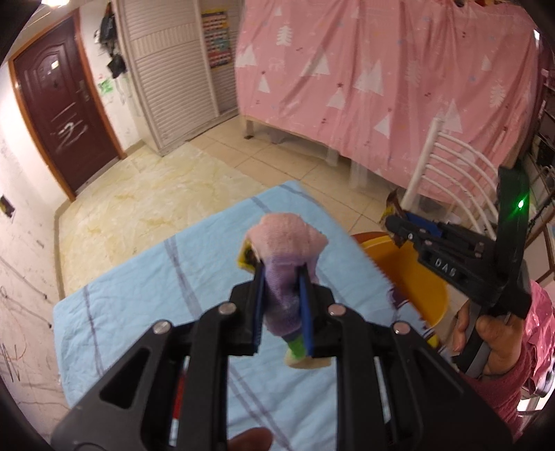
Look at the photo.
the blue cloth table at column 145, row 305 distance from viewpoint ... 24.6 centimeters
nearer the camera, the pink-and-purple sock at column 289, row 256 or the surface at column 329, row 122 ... the pink-and-purple sock at column 289, row 256
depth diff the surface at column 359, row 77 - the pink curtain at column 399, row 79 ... 15.3 centimeters
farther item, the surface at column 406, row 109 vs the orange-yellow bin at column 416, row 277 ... the surface at column 406, row 109
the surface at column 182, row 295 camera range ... 25.9 centimeters
